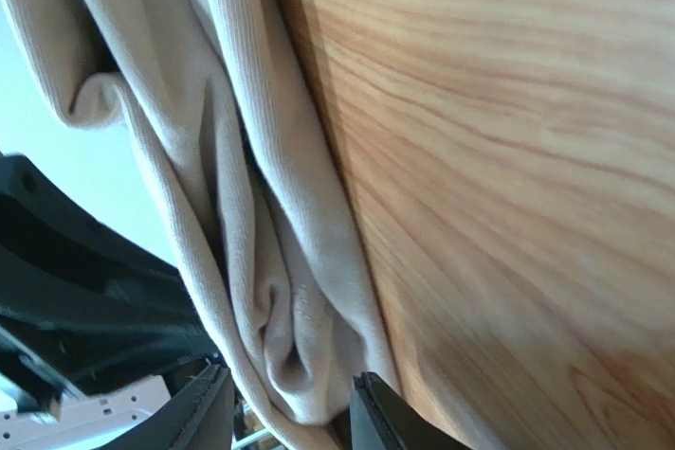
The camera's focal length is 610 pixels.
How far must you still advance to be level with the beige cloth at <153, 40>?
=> 3.8 cm.
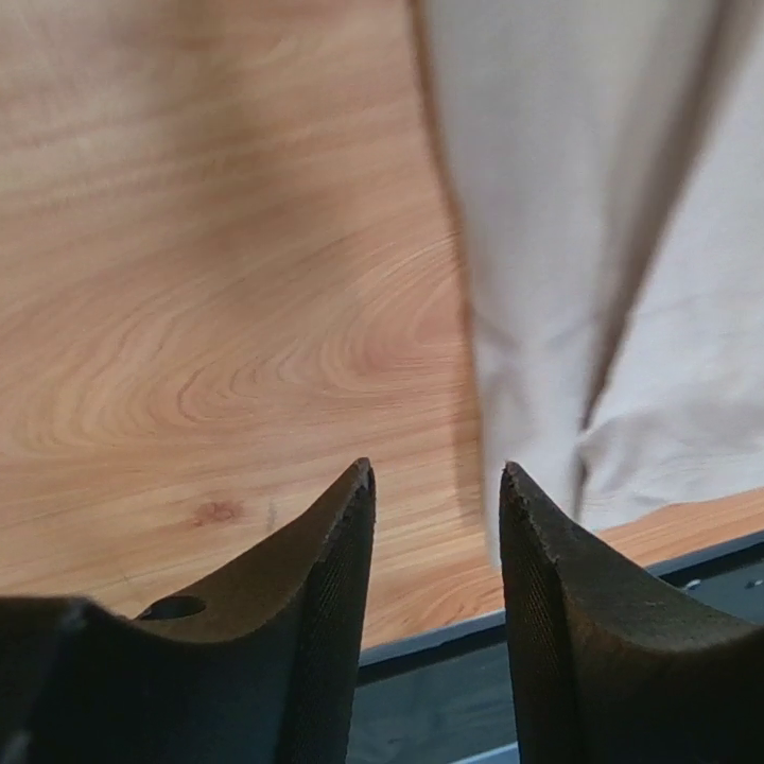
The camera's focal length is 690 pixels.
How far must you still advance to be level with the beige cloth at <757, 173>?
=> 9.4 cm.
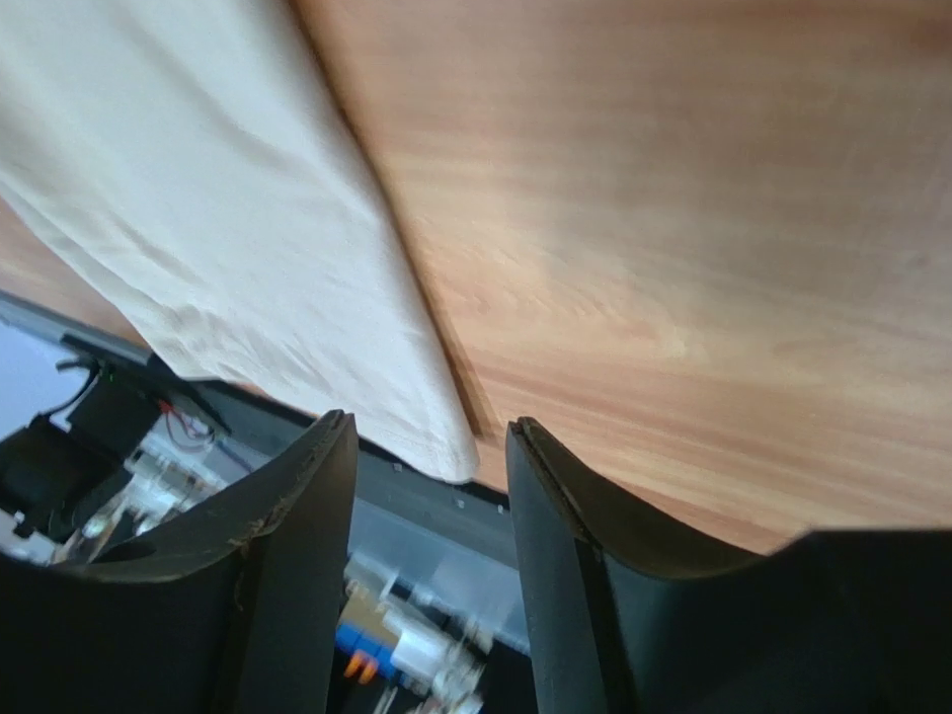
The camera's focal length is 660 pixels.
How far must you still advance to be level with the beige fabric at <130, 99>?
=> 9.9 cm.
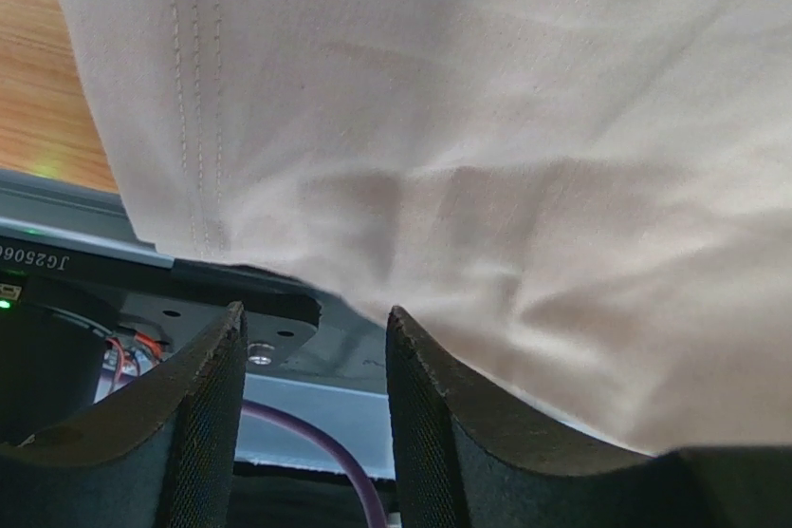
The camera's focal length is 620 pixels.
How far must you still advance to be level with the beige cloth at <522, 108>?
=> 1.1 cm.
